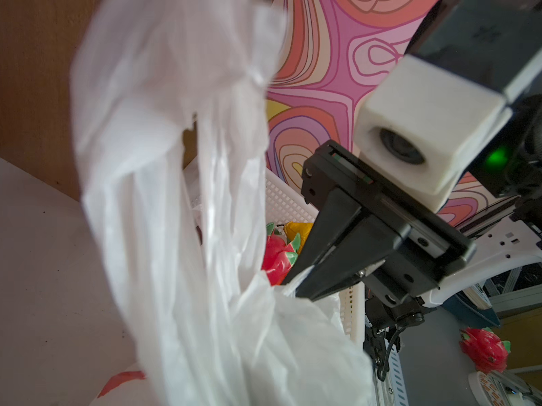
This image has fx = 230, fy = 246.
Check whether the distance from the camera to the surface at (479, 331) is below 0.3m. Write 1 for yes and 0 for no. 0
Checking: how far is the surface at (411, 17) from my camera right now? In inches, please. 18.5in, roughly.
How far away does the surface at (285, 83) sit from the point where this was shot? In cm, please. I'd say 58.6cm.
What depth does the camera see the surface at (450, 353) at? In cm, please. It's about 64.2cm away.
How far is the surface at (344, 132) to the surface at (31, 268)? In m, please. Around 0.661m, point to point.
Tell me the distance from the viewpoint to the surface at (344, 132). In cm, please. Somewhere near 62.5cm.
